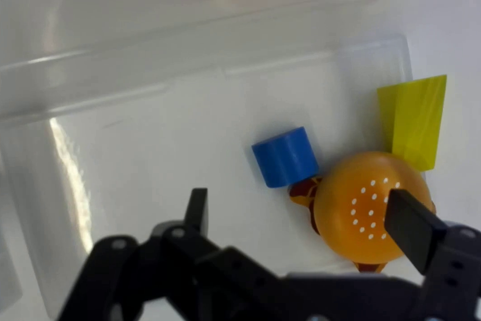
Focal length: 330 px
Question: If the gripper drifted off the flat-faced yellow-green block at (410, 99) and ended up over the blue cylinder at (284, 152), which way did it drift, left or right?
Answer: left

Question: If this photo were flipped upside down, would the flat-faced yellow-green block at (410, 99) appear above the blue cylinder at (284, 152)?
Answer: no

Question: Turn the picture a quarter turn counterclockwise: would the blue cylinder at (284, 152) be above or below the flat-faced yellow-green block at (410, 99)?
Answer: below

